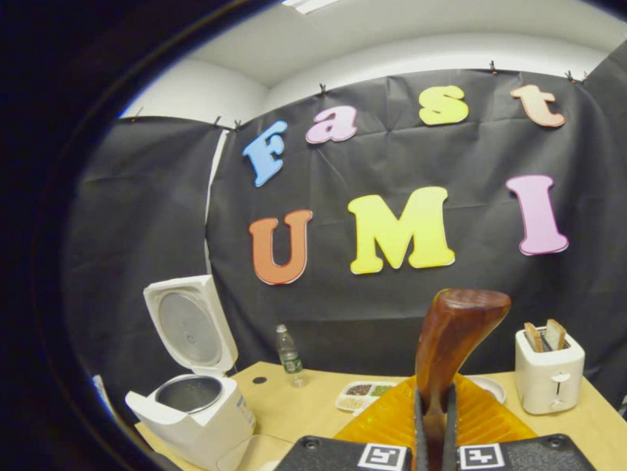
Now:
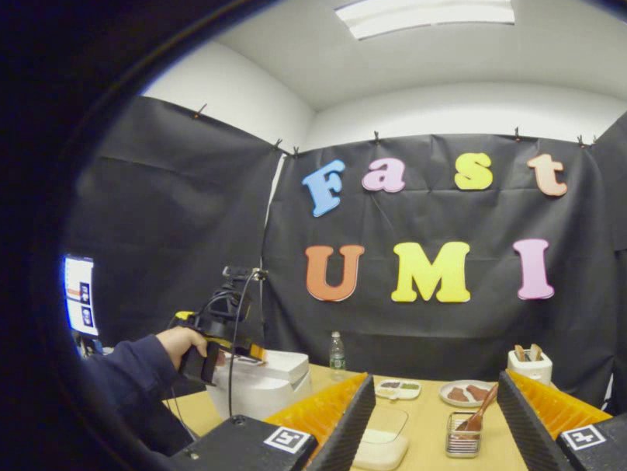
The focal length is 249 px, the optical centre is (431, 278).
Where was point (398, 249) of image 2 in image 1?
[353, 205]
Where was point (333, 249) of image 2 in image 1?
[277, 219]
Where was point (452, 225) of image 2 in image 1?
[421, 167]
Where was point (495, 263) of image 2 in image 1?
[484, 209]
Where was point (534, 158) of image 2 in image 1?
[518, 89]
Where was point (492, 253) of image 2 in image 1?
[478, 198]
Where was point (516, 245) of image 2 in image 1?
[510, 185]
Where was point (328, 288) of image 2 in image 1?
[277, 269]
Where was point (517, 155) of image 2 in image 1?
[496, 88]
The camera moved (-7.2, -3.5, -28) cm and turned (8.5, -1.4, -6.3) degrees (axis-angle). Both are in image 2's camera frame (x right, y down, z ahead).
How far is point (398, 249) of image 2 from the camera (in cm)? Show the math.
In image 1: (353, 205)
Lens distortion: too large to triangulate
Depth by eye ≈ 112.3 cm
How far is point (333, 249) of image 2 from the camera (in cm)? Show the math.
In image 1: (277, 219)
Lens distortion: too large to triangulate
Depth by eye ≈ 114.4 cm
